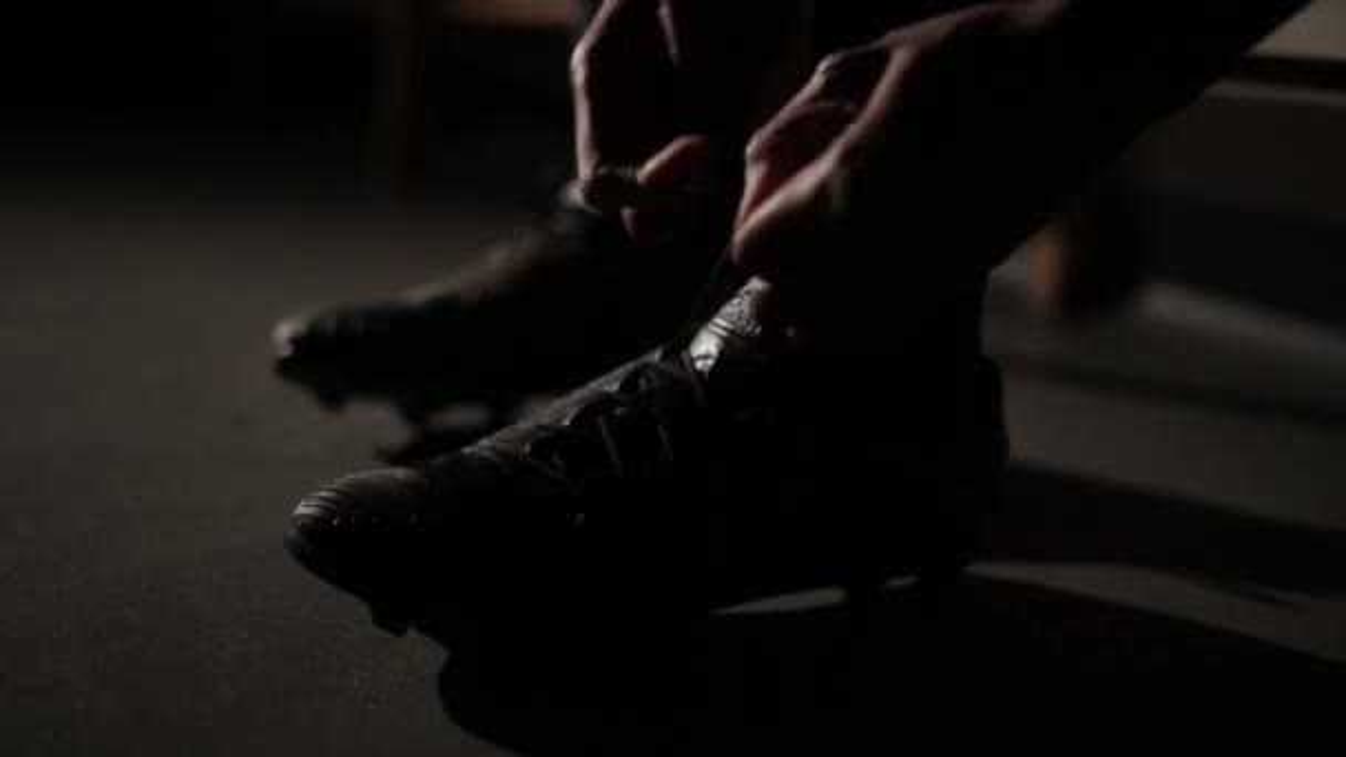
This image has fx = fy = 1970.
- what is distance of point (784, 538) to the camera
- 78.2 cm from the camera.
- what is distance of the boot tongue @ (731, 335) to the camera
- 77.3 cm from the camera.
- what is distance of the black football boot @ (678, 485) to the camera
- 76.6 cm from the camera.
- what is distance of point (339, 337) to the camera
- 100.6 cm from the camera.
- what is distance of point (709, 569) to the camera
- 77.4 cm from the camera.
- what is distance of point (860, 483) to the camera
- 78.9 cm from the camera.
